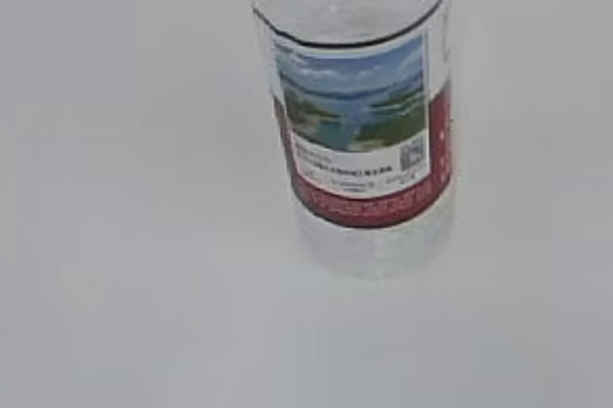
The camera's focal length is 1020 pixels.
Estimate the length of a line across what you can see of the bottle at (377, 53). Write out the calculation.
Physical span ≈ 5.8 cm
Endpoints: (267, 58), (449, 51)
Span in the image = √((449 − 267)² + (58 − 51)²) = 182 px
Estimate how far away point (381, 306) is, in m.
0.390
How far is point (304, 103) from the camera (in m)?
0.329
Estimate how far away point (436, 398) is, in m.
0.368
